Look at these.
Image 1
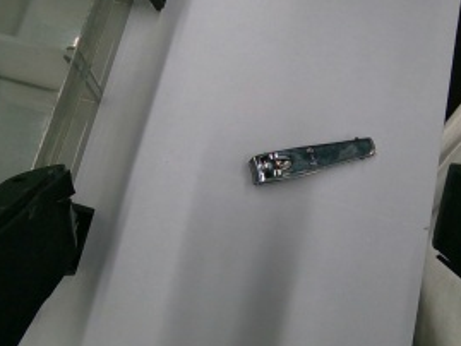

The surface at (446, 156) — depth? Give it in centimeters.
26.3 cm
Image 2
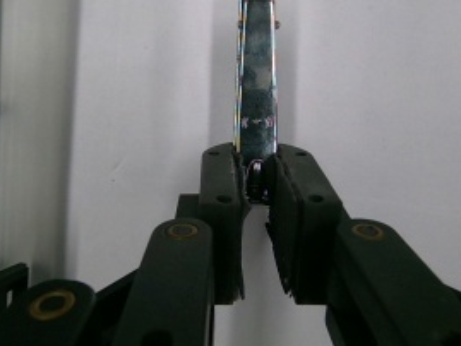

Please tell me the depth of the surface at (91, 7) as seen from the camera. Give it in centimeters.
11.1 cm
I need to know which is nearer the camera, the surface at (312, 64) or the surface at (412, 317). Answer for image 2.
The surface at (412, 317)
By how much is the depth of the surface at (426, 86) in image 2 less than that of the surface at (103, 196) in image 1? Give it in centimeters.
3.4 cm
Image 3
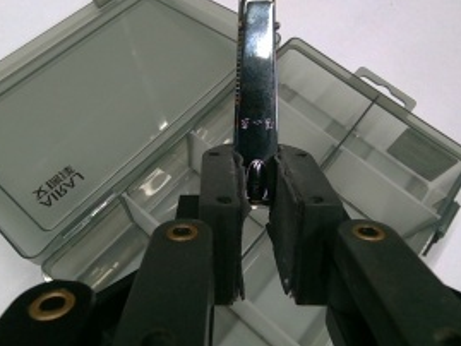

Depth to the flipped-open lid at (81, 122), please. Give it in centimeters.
23.4 cm
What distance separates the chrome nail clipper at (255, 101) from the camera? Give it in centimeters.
11.6 cm
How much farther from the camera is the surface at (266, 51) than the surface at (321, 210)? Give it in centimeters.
5.0 cm
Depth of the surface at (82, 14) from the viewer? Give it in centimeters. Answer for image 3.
27.0 cm
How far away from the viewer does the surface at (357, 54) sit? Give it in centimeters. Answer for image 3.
29.1 cm
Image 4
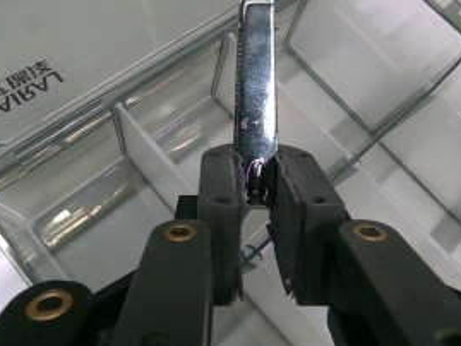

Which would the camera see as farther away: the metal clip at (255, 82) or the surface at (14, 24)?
The surface at (14, 24)
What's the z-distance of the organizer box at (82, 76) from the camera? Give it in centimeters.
15.2 cm
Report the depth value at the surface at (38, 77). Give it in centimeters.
14.6 cm
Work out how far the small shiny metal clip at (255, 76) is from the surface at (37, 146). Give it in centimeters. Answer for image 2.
7.0 cm
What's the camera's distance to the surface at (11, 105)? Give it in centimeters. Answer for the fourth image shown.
13.8 cm
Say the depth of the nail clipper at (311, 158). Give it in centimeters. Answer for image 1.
15.6 cm
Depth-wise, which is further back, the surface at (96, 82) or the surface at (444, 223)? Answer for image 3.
The surface at (96, 82)
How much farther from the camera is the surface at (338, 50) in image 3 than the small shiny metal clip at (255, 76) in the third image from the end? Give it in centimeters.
19.4 cm
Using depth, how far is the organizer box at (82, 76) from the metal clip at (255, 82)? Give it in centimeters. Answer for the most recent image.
8.1 cm
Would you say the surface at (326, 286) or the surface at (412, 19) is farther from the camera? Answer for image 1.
The surface at (412, 19)
